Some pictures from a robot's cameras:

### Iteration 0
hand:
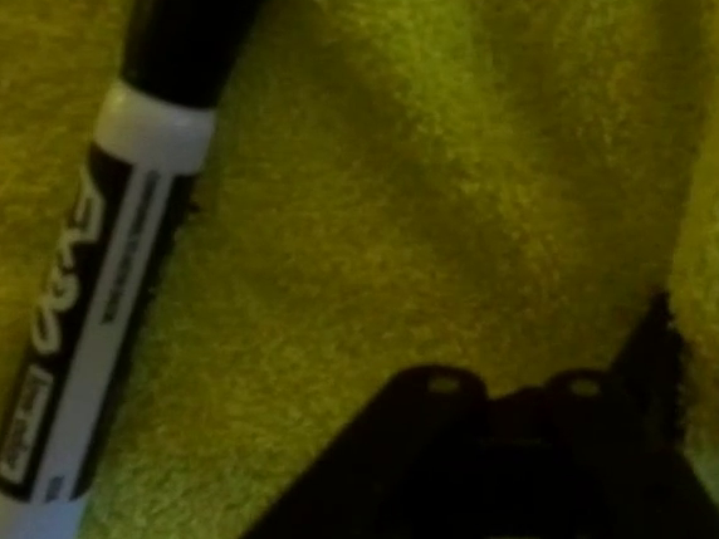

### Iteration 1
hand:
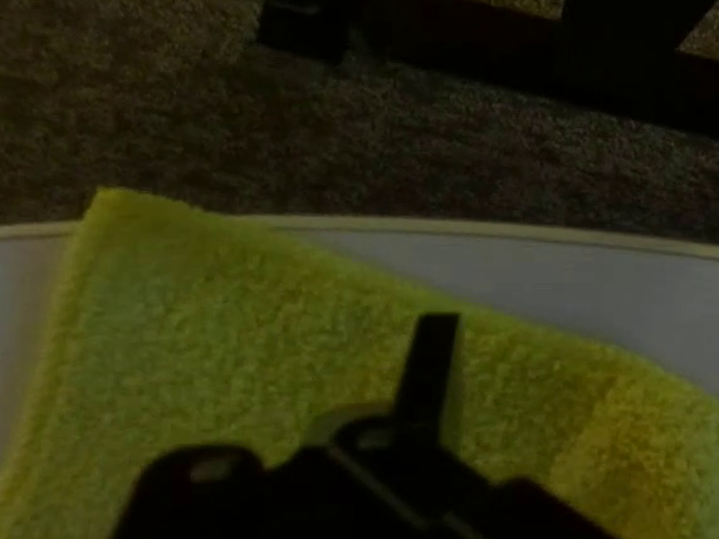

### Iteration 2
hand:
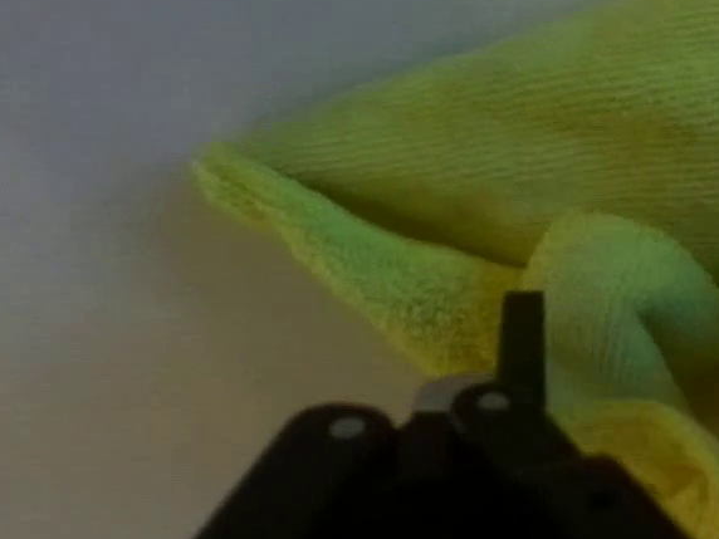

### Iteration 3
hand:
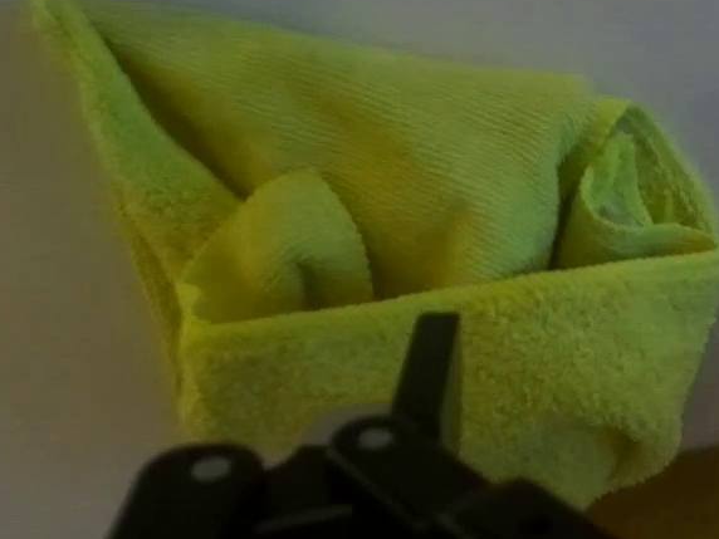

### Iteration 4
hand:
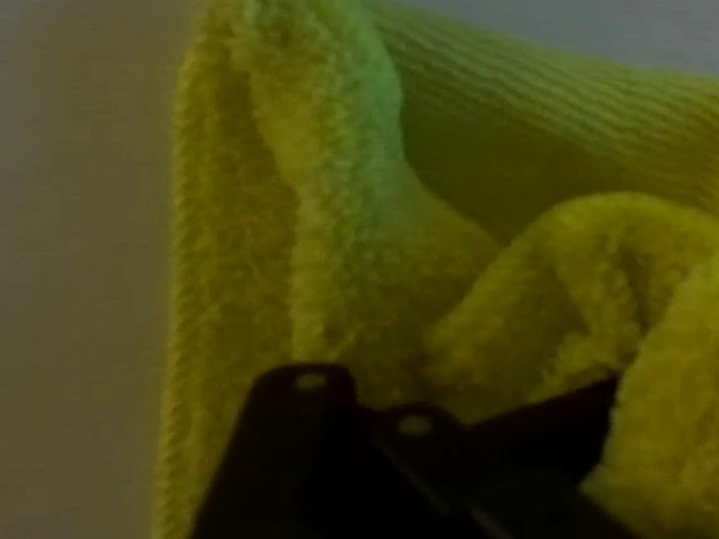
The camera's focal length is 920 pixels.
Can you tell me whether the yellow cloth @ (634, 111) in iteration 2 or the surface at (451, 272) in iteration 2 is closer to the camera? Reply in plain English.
The yellow cloth @ (634, 111) in iteration 2, by the look of it.
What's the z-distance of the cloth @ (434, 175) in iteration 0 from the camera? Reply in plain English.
Maybe 15.8 cm.
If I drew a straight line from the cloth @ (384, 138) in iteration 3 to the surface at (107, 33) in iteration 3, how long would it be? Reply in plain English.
roughly 8.0 cm
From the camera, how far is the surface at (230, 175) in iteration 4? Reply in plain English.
Approximately 14.1 cm.
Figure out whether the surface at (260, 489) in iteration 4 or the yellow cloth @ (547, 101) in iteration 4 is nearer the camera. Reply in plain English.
Closer: the surface at (260, 489) in iteration 4
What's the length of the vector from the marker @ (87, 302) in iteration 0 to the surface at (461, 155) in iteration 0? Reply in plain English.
Approximately 6.9 cm.
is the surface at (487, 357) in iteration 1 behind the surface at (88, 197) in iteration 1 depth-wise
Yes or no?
no
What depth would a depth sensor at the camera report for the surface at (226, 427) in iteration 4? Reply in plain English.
Depth: 15.0 cm.
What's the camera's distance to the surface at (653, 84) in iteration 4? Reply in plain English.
Around 13.2 cm.
